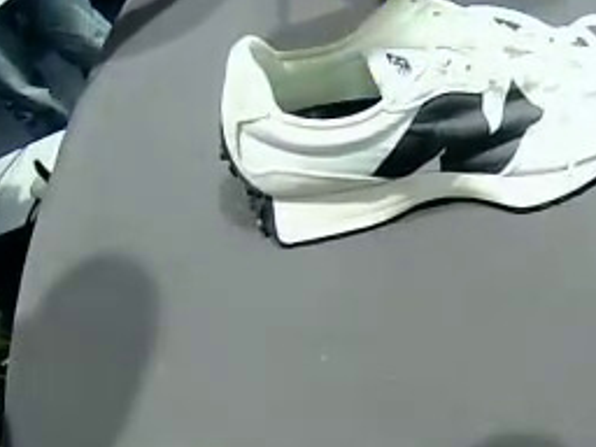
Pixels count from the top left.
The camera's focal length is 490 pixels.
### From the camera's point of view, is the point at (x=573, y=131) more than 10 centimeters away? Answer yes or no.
Yes

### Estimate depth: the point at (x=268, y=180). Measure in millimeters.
The camera is 287 millimeters from the point at (x=268, y=180).

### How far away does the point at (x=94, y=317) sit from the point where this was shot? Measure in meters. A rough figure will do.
Somewhere near 0.33 meters.

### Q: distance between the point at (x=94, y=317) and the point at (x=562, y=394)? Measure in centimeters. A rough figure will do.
I'd say 31 centimeters.

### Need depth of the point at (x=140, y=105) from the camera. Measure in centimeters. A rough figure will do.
Estimated at 47 centimeters.

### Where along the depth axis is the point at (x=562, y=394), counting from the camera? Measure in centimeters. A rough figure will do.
Approximately 22 centimeters.

